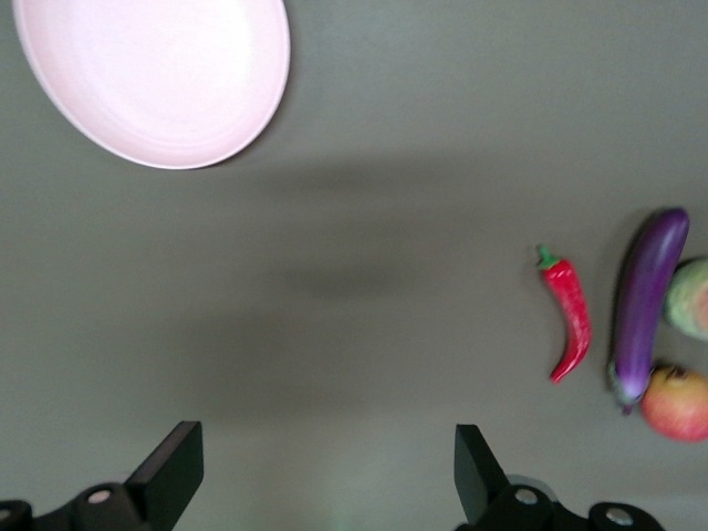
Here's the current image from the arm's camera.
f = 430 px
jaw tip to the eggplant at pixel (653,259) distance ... 0.395 m
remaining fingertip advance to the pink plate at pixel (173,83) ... 0.209 m
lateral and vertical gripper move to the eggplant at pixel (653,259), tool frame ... right by 0.297 m, up by 0.051 m
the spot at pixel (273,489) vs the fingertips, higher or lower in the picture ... lower
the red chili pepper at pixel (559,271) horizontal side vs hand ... right
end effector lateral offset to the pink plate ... left by 0.144 m
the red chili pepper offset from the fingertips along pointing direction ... 0.263 m
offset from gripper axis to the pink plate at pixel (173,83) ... left by 0.144 m, up by 0.200 m
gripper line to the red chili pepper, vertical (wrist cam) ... up by 0.038 m
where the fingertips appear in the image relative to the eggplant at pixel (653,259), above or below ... below
